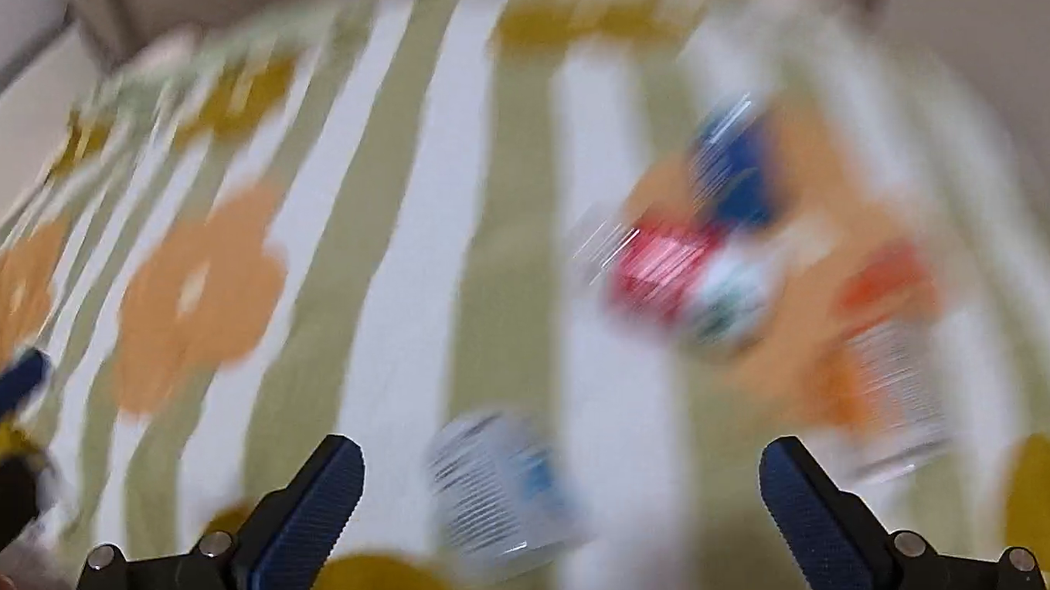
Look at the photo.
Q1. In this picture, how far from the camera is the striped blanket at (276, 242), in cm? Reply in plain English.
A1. About 36.6 cm.

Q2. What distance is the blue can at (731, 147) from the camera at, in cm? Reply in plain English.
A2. Maybe 31.9 cm.

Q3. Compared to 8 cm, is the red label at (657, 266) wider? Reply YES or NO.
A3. NO

